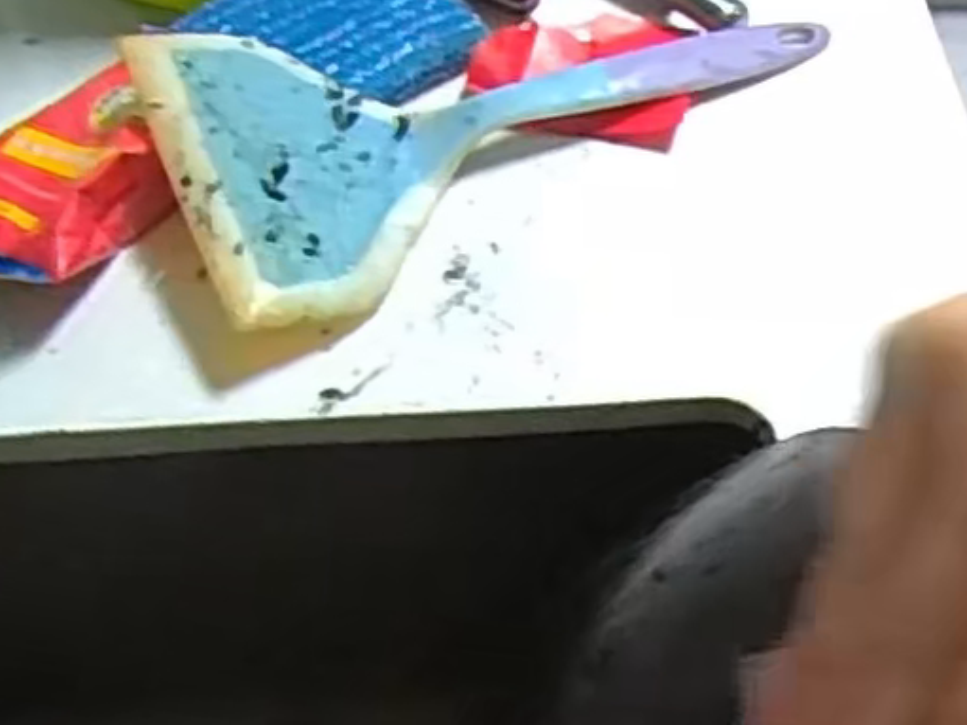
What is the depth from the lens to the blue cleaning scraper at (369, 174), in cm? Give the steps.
Opposite edges: (119, 55), (828, 42)
Actual size across the view ≈ 24.6 cm
Apparent size = √((828 - 119)² + (55 - 42)²) = 709 px
Focal length ≈ 1240 px
Depth = focal length · actual size / apparent size = 1240 · 24.6 / 709 = 43.0 cm
